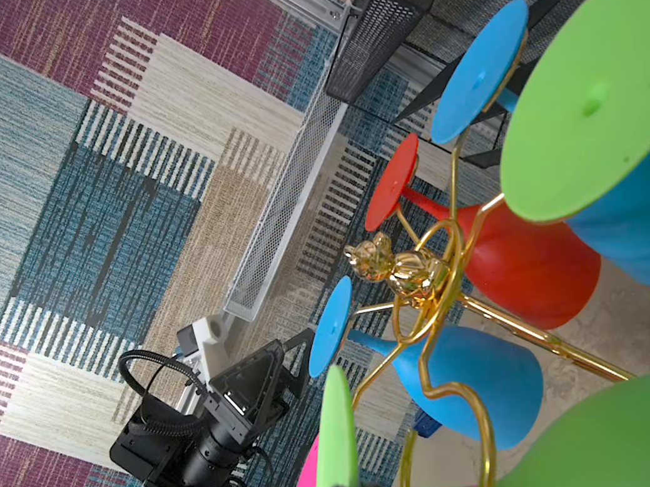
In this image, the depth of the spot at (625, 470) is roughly 4.2in.
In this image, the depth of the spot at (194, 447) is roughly 18.6in.
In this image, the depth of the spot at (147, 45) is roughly 29.0in.
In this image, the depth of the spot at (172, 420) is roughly 18.4in.
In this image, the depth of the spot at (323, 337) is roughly 12.9in.
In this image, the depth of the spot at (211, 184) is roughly 29.8in.
